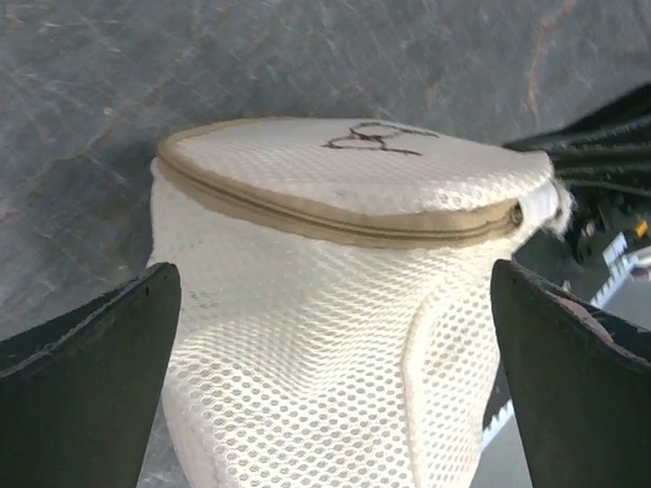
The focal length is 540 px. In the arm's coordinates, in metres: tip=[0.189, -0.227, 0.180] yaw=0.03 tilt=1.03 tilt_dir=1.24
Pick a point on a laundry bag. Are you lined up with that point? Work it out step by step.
Laundry bag: at (336, 225)
Spot straight below the gripper: (285, 264)
Gap right in the picture: about 0.010 m
Gap up in the picture: about 0.013 m
Picture right, in the arm's axes = (cos(yaw), sin(yaw)) = (cos(0.03), sin(0.03)) = (1.000, 0.030)
Picture up, in the arm's axes = (-sin(yaw), cos(yaw)) = (-0.030, 1.000)
Move = gap right * picture right + gap up * picture up = 0.010 * (1.000, 0.030) + 0.013 * (-0.030, 1.000) = (0.010, 0.013) m
New position = tip + move = (0.189, -0.227) + (0.010, 0.013) = (0.199, -0.214) m
Distance to move = sqrt(0.010^2 + 0.013^2) = 0.016 m
Lined up (within 0.02 m)? 0.016 < 0.02, so yes
